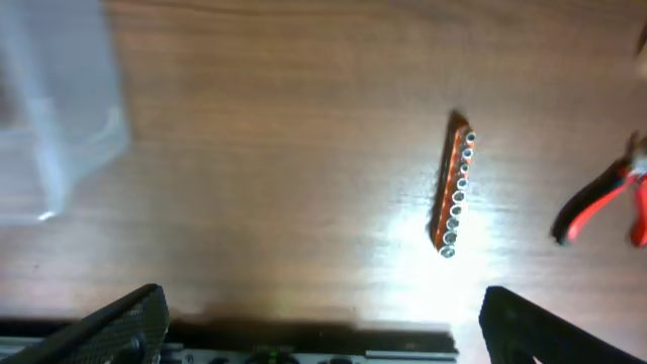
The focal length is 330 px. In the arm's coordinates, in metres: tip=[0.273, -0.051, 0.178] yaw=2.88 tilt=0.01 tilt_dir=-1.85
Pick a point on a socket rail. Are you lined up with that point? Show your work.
Socket rail: at (453, 188)
Going straight down, the gripper lands at: (322, 128)
Gap right in the picture ≈ 0.112 m
Gap up in the picture ≈ -0.048 m
Picture right, in the arm's axes = (cos(yaw), sin(yaw)) = (cos(2.88), sin(2.88)) = (-0.966, 0.259)
Picture up, in the arm's axes = (-sin(yaw), cos(yaw)) = (-0.259, -0.966)
Move = gap right × picture right + gap up × picture up = 0.112 × (-0.966, 0.259) + (-0.048) × (-0.259, -0.966) = (-0.096, 0.075) m
New position = tip + move = (0.273, -0.051) + (-0.096, 0.075) = (0.177, 0.024) m
Distance to move = √((-0.096)² + 0.075²) = 0.122 m
Lined up (within 0.02 m)? 0.122 ≥ 0.02, so no
